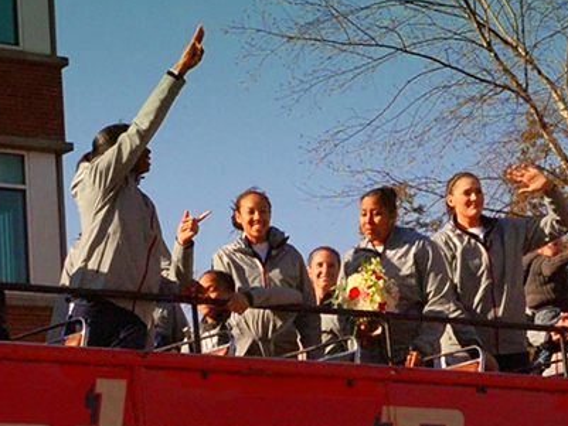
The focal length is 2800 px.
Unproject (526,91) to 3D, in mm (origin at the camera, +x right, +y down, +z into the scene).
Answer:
(2748, -1382, 31830)

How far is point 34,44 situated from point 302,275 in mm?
18115

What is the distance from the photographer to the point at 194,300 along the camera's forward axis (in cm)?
1318

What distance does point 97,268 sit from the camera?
1383 cm

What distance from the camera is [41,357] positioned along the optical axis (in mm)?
12062

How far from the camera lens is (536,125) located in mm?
32175

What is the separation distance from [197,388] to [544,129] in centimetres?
1901

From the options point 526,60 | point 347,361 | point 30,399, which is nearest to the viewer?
point 30,399

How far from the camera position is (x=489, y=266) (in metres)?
16.0

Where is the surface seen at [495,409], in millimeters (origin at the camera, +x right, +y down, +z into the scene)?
(1098, 1024, 14571)

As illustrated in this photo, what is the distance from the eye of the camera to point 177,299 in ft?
43.3

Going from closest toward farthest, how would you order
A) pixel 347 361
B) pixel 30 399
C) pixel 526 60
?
pixel 30 399
pixel 347 361
pixel 526 60

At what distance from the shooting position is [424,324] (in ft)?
50.3

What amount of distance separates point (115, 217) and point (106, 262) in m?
0.24

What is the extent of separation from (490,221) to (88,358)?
4485 millimetres

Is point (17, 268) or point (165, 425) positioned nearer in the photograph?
point (165, 425)

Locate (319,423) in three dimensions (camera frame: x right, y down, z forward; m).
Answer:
(0.17, 1.02, 13.47)

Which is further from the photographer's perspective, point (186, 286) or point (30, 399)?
point (186, 286)

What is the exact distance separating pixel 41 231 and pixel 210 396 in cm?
2016

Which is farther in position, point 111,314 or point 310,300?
point 310,300

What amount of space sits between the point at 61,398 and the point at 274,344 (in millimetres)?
3595

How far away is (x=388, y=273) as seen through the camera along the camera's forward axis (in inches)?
619

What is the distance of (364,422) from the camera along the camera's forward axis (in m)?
13.8
